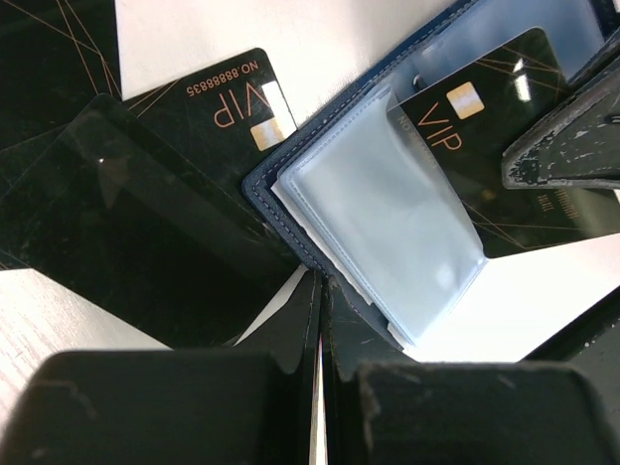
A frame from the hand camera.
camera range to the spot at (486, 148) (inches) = 5.4
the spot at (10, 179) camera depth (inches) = 4.3
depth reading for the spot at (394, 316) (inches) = 6.1
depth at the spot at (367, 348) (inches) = 3.1
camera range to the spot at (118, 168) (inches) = 4.6
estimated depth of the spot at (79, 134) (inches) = 4.4
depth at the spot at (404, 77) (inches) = 5.6
